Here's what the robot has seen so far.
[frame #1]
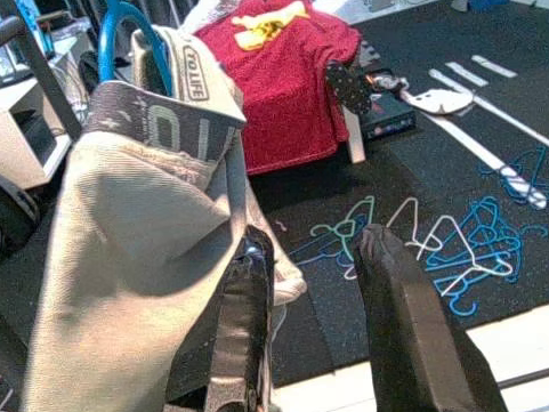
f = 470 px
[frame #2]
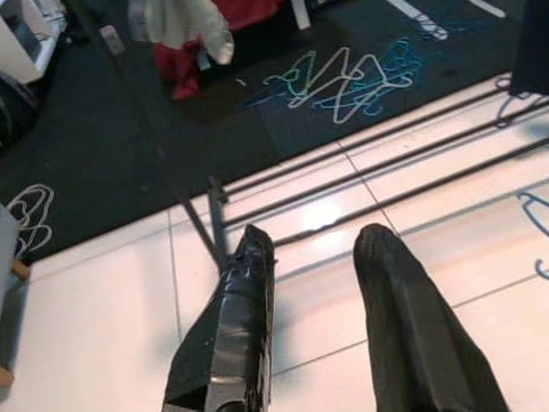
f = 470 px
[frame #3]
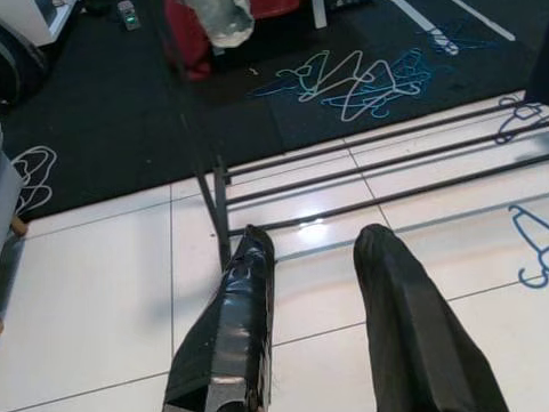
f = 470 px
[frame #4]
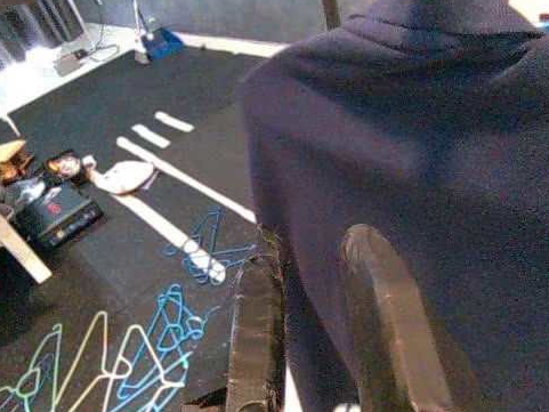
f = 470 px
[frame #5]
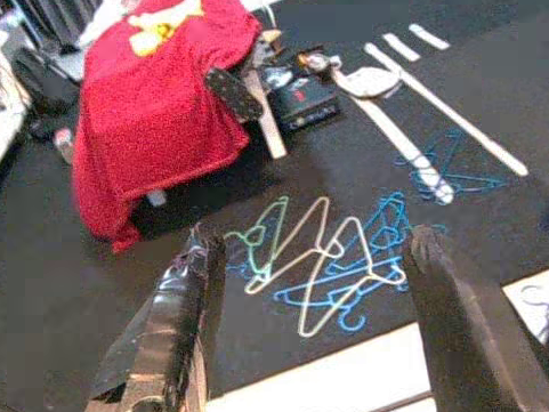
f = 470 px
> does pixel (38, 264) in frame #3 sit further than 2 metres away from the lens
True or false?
false
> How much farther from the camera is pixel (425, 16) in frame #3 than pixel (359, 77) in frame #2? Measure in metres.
0.31 metres
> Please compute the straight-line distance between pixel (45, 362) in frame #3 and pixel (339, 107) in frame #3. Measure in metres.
1.04 metres
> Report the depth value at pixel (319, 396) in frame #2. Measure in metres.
0.81 metres
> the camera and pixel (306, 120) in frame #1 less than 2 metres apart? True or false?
true
